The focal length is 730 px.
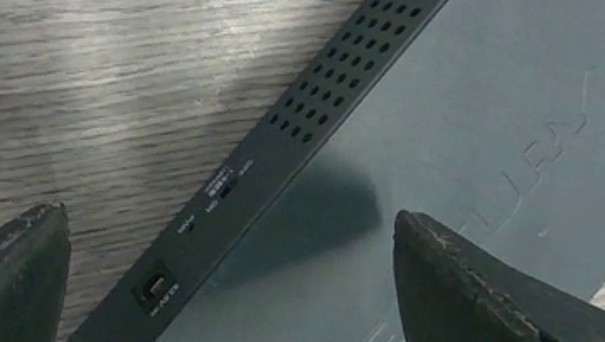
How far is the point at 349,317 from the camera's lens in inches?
6.40

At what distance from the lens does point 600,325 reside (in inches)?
3.54

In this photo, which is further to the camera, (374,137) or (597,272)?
(597,272)

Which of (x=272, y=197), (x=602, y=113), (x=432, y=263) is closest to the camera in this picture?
(x=432, y=263)

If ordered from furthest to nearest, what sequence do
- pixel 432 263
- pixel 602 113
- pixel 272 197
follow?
pixel 602 113, pixel 272 197, pixel 432 263

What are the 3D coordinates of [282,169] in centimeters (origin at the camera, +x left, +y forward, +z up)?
(0.4, 14.8, 0.0)

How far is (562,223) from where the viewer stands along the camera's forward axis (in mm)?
187

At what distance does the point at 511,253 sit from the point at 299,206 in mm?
64

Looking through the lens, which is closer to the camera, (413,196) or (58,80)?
(58,80)

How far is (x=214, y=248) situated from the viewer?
14.5cm

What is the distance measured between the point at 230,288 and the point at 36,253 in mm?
39

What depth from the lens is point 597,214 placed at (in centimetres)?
19.3

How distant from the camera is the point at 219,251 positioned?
0.471 ft

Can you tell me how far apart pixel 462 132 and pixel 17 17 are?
96 millimetres

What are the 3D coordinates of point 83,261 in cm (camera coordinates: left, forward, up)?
(4.8, 15.6, -2.0)

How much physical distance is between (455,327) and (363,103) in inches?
2.08

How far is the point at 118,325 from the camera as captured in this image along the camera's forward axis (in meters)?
0.150

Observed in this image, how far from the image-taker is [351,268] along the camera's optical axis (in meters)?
0.159

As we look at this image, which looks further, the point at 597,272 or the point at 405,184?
the point at 597,272

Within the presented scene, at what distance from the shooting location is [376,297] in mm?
164

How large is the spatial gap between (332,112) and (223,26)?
0.030 meters

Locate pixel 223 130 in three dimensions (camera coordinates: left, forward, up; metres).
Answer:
(0.018, 0.162, 0.009)

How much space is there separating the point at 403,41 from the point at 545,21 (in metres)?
0.037
